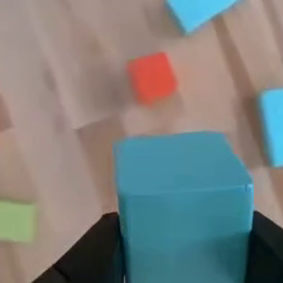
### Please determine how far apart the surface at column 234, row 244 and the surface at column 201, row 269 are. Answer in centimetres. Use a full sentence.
The real-world distance between the surface at column 234, row 244 and the surface at column 201, row 269 is approximately 1.0 cm.

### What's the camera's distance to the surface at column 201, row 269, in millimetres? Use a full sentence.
The depth of the surface at column 201, row 269 is 92 mm.

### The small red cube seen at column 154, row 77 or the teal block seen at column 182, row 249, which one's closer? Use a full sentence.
Out of the teal block seen at column 182, row 249 and the small red cube seen at column 154, row 77, closest to the camera is the teal block.

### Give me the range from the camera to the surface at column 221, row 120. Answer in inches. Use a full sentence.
In camera coordinates, the surface at column 221, row 120 has a depth of 13.2 in.

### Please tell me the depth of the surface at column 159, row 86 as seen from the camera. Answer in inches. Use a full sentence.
Along the camera's viewing axis, the surface at column 159, row 86 is 11.9 in out.

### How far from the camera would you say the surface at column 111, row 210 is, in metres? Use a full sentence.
The depth of the surface at column 111, row 210 is 0.328 m.

